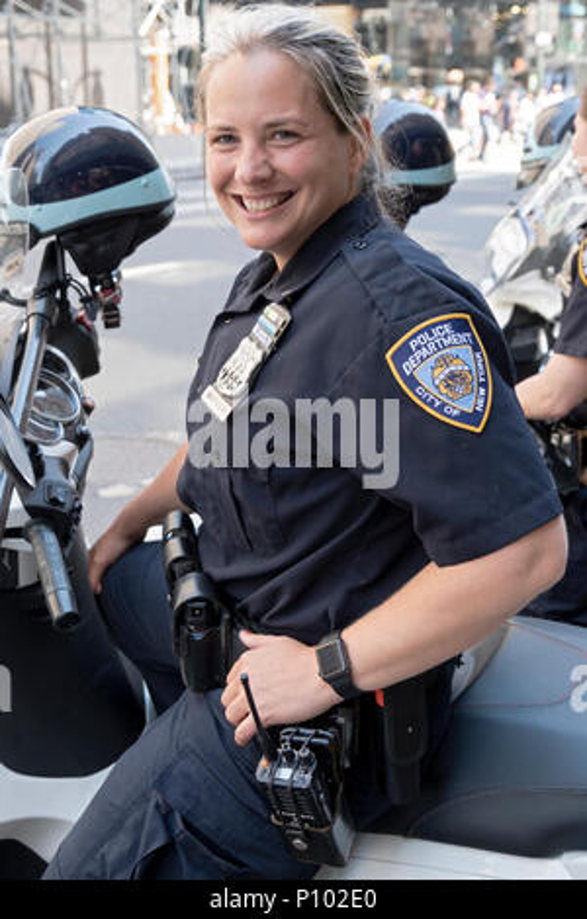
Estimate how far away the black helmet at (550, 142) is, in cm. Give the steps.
Opposite edges: (578, 102), (515, 183)
Real size: about 36.5 cm
Apparent size = sqrt((578 - 515)^2 + (183 - 102)^2) = 103 px
Focal length: about 1080 px
Distance = focal length * real size / apparent size = 1080 * 36.5 / 103 = 382.7 cm
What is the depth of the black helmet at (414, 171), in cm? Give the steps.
Opposite edges: (391, 98), (403, 228)
Real size: about 34.5 cm
Apparent size = sqrt((403 - 391)^2 + (228 - 98)^2) = 131 px
Distance = focal length * real size / apparent size = 1080 * 34.5 / 131 = 284.4 cm
